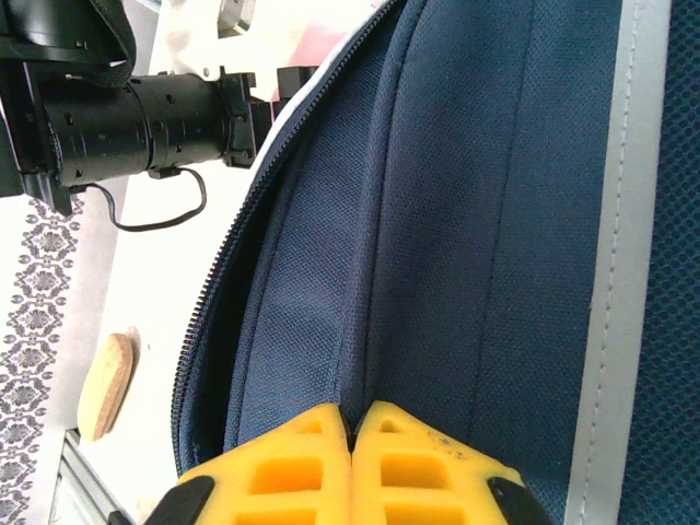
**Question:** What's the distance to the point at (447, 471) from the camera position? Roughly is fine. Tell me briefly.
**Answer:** It's 7cm away.

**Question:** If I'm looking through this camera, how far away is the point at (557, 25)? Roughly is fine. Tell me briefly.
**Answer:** Roughly 11cm from the viewpoint.

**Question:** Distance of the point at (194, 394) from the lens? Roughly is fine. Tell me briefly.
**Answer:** Around 11cm.

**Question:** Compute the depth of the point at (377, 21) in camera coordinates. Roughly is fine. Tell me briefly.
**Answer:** About 11cm from the camera.

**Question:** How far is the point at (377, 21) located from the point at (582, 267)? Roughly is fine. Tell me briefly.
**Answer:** approx 8cm

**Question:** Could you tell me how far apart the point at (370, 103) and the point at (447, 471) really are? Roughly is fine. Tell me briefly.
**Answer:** Straight line: 9cm.

